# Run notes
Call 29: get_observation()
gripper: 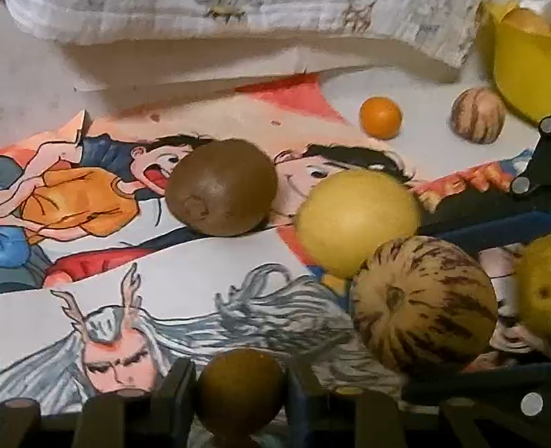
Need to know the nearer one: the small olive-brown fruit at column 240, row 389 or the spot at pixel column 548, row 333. small olive-brown fruit at column 240, row 389
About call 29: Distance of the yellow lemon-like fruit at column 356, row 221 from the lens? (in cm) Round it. 24
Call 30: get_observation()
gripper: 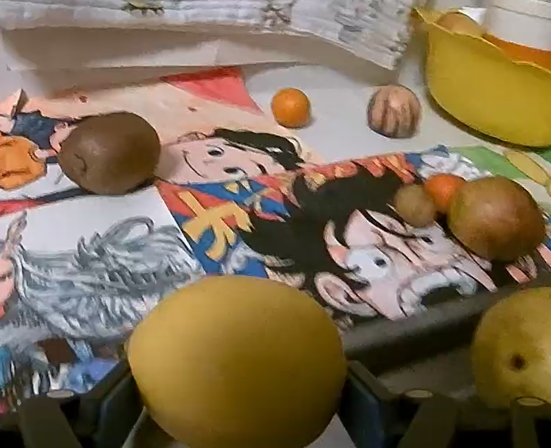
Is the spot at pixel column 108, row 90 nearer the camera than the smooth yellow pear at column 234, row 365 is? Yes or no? no
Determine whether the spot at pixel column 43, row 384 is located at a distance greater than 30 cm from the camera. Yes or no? no
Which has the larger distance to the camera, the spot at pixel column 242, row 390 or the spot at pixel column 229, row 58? spot at pixel column 229, row 58
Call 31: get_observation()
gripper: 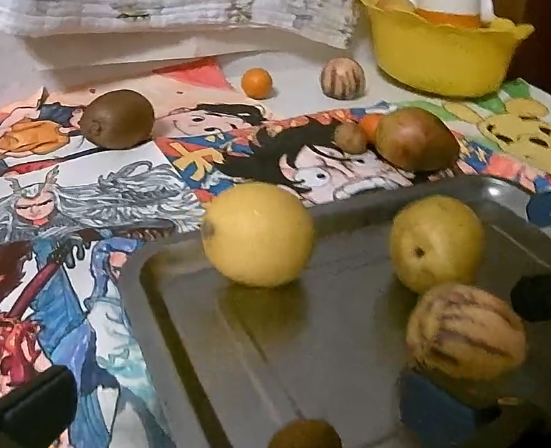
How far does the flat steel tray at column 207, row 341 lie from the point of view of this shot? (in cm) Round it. 24
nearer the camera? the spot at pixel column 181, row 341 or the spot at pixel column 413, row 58 spot at pixel column 181, row 341
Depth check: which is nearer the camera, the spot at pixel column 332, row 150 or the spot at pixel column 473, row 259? spot at pixel column 473, row 259
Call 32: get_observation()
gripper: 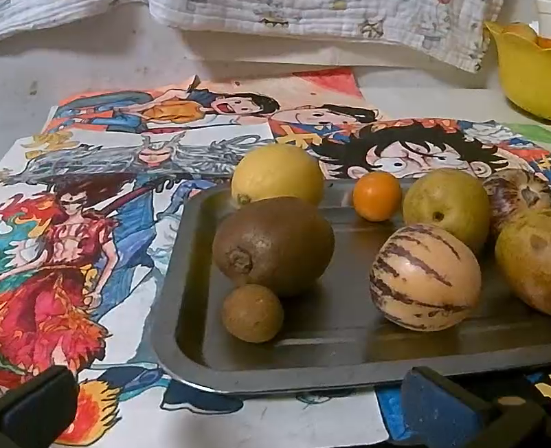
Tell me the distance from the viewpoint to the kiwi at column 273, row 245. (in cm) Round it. 24
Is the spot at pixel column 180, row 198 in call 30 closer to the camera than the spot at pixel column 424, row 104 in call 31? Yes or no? yes
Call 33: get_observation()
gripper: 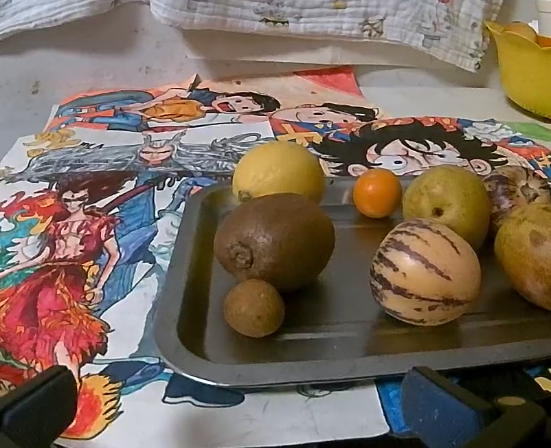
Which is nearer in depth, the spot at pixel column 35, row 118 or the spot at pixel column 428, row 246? spot at pixel column 428, row 246
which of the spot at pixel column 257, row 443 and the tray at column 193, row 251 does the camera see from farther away tray at column 193, row 251
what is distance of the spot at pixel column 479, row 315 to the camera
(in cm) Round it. 25
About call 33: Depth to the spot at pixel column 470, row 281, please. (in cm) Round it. 22
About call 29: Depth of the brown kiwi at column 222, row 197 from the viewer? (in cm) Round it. 26
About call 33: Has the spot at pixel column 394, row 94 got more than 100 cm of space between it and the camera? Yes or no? no
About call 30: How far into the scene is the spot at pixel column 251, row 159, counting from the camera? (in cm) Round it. 37
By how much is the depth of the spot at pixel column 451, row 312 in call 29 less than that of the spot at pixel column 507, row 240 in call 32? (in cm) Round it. 9
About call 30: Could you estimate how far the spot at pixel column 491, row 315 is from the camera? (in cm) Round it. 17
